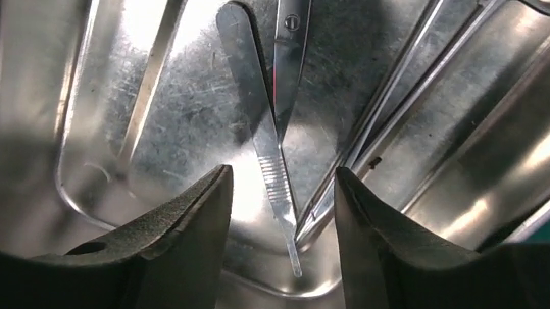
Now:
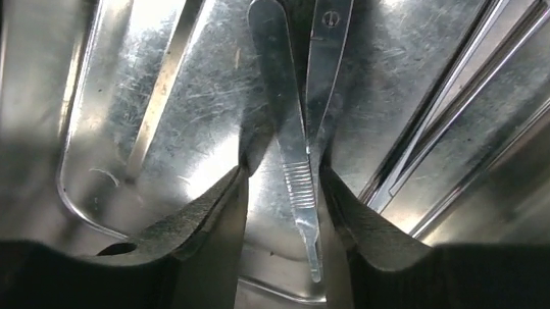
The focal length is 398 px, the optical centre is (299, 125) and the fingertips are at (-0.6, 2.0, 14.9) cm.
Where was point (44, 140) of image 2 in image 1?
[41, 137]
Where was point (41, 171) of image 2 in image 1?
[39, 167]
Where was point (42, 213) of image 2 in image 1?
[40, 207]
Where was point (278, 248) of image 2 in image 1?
[259, 243]
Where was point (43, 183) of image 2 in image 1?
[41, 178]
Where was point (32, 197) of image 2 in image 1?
[30, 191]
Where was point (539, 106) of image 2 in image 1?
[492, 102]
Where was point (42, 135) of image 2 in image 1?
[39, 132]
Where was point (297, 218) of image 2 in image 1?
[276, 213]
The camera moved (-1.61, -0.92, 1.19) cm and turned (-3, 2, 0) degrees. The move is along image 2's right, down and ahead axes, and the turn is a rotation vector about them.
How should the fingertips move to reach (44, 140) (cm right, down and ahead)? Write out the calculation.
In image 1: (41, 137)
Lens distortion: small
Corrected for the turn = (41, 137) rotated by (3, -2, 0) degrees = (21, 116)
Parallax in y = 116 - 140 = -24 px
Pixels from centre = 116 - 125 = -9 px
Depth = (focal length * move down - pixels from centre * move ahead) / parallax = (398 * (-0.92) - (-9) * 1.19) / (-24) = (-366.16 - (-10.71)) / (-24) = -355.45 / (-24) = 14.8 cm
Right of the camera = (x - centre x) * depth / focal length = (44 - 299) * 14.8 / 398 = -9.5 cm
Down from the camera = (y - centre y) * depth / focal length = (140 - 125) * 14.8 / 398 = 0.6 cm
From the fingertips = (right, down, depth) - fingertips = (-9.5, 0.6, 14.8) - (-0.6, 2.0, 14.9) = (-8.9, -1.4, -0.1) cm
Between the fingers? no
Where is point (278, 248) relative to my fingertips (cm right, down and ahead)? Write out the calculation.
In image 1: (259, 243)
Lens distortion: small
Corrected for the turn = (259, 243) rotated by (3, -2, 0) degrees = (246, 221)
Parallax in x = 246 - 278 = -32 px
Pixels from centre = 246 - 299 = -53 px
Depth = (focal length * move right - pixels from centre * move ahead) / parallax = (398 * (-1.61) - (-53) * 1.19) / (-32) = (-640.78 - (-63.07)) / (-32) = -577.71 / (-32) = 18.1 cm
Right of the camera = (x - centre x) * depth / focal length = (278 - 299) * 18.1 / 398 = -1.0 cm
Down from the camera = (y - centre y) * depth / focal length = (248 - 125) * 18.1 / 398 = 5.6 cm
From the fingertips = (right, down, depth) - fingertips = (-1.0, 5.6, 18.1) - (-0.6, 2.0, 14.9) = (-0.4, 3.6, 3.2) cm
Between the fingers? no
